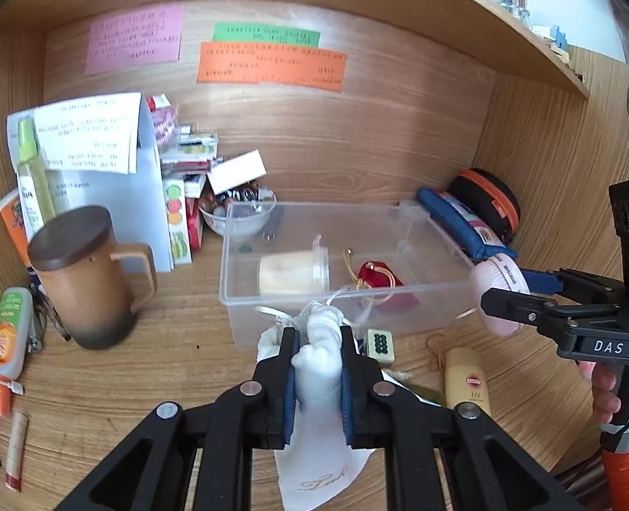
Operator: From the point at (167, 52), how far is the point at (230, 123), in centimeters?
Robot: 15.0
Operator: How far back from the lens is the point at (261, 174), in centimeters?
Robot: 33.9
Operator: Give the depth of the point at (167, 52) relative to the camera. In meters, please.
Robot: 0.257
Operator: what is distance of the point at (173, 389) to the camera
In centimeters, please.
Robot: 19.4
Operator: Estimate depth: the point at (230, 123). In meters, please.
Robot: 0.354
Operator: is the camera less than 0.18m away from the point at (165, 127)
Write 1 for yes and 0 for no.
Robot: 0
